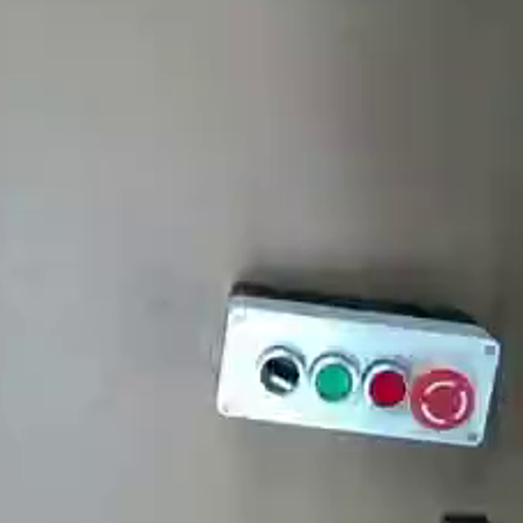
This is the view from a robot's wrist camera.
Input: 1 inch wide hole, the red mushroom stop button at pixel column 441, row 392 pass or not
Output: No
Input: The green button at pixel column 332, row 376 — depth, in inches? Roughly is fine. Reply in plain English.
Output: 22 inches or so.
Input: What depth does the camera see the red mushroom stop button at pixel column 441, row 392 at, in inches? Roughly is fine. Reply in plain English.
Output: Depth: 21 inches.
